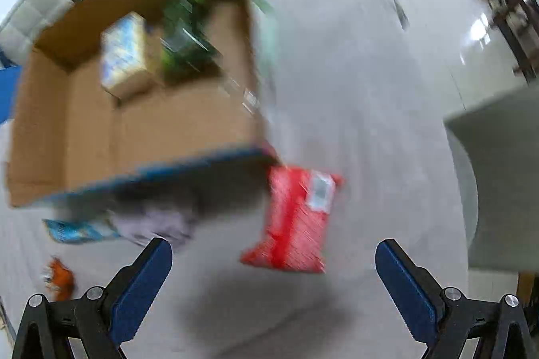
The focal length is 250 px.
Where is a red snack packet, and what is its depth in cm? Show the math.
Location: (302, 195)
Edges: (281, 269), (301, 168)
Apparent size = sqrt((301 - 281)^2 + (269 - 168)^2) = 103 px
Actual size: about 9.6 cm
Depth = focal length * actual size / apparent size = 250 * 9.6 / 103 = 23.3 cm
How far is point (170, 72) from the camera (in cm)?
24.6
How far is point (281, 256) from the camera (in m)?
0.217
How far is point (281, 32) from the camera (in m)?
0.257
